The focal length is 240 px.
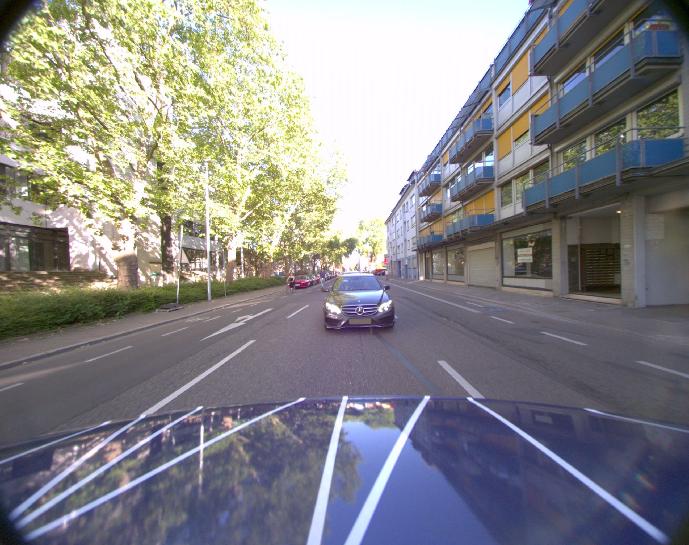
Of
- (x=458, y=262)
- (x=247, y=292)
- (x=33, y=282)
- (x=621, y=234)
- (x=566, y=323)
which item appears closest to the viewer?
(x=566, y=323)

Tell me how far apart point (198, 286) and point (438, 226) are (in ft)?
68.8

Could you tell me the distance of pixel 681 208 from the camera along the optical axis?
21.6 ft

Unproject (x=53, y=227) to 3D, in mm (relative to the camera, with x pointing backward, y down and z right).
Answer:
(-17333, -3417, -20934)

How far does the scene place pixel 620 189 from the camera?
6331mm

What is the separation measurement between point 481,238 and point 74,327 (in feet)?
65.1

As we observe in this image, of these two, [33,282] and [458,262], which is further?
[458,262]

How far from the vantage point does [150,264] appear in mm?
20256

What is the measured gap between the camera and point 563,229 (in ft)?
32.0

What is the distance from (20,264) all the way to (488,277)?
104ft

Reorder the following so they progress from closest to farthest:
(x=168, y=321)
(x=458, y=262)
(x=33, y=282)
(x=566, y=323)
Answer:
(x=566, y=323), (x=168, y=321), (x=33, y=282), (x=458, y=262)

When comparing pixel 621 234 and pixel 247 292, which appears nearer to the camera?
pixel 621 234

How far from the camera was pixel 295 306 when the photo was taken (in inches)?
482

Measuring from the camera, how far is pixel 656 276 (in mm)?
7385

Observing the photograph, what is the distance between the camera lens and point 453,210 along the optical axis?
19772mm

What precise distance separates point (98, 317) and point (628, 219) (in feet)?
57.7

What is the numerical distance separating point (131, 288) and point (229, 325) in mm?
5693

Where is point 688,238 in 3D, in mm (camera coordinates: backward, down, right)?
(-7324, -1117, 10378)

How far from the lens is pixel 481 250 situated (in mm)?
16016

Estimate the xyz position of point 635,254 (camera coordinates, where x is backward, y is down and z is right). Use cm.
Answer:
(-725, -62, 869)

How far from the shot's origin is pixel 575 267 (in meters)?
9.82

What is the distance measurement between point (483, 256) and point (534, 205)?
678 centimetres
